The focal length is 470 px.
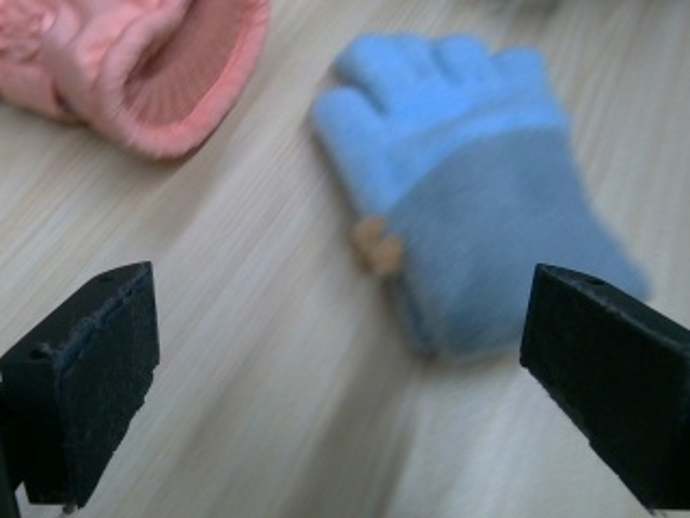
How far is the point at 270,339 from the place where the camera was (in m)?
0.137

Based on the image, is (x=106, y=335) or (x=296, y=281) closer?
(x=106, y=335)

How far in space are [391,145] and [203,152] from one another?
6.6cm

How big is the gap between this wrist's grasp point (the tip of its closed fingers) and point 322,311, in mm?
31

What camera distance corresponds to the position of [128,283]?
0.074 metres

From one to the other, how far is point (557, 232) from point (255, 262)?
92 mm

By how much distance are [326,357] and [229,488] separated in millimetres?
43

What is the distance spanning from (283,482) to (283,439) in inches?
0.42

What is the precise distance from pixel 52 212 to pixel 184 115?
0.173ft

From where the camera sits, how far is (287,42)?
19.7cm

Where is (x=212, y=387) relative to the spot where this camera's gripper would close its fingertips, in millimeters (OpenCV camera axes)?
(-35, 28, 13)

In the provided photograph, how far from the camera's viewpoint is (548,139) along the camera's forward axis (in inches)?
6.44

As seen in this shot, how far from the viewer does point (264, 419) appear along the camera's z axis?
12.6cm

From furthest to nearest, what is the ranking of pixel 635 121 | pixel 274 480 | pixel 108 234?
pixel 635 121 > pixel 108 234 > pixel 274 480

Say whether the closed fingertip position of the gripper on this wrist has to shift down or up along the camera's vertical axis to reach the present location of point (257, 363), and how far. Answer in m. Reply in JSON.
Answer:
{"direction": "down", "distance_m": 0.022}

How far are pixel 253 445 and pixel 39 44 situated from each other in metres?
0.129

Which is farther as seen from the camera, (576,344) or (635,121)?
(635,121)

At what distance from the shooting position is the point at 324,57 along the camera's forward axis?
0.196 meters

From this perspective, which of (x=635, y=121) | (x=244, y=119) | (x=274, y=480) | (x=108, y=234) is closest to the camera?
(x=274, y=480)

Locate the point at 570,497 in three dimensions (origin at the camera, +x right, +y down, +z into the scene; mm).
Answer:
(60, 65, 132)

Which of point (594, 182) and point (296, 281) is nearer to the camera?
point (296, 281)

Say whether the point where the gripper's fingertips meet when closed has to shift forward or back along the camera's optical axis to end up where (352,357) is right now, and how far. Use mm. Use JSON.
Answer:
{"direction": "forward", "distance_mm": 25}

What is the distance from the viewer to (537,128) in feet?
0.535

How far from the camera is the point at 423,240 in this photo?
5.73 inches

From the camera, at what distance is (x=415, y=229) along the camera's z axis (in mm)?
147

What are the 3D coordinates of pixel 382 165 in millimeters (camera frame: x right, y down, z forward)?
(12, -32, 161)

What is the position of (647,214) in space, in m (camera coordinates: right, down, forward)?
(0.112, -0.016, 0.184)
